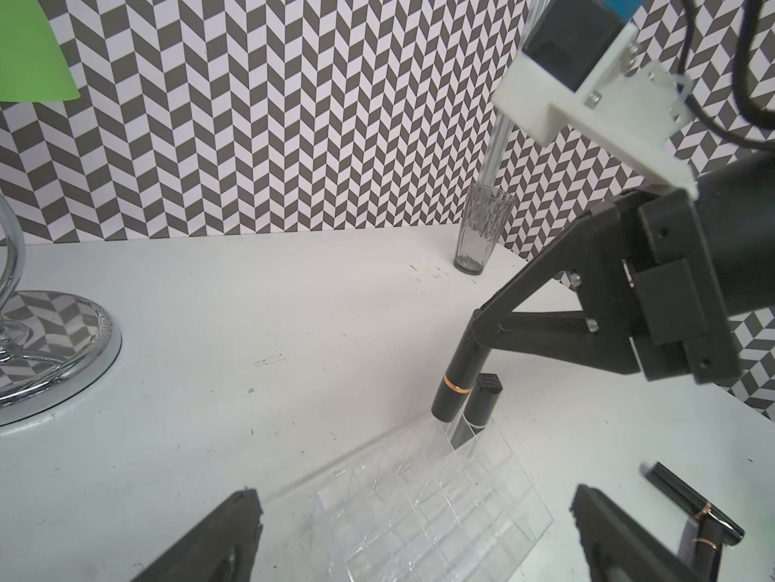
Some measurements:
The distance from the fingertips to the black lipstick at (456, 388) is 5.7 inches.
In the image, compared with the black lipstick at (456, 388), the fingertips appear lower.
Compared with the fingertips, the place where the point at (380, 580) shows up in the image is lower.
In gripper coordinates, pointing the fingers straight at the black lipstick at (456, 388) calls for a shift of 1.6 inches to the right and 2.5 inches down.
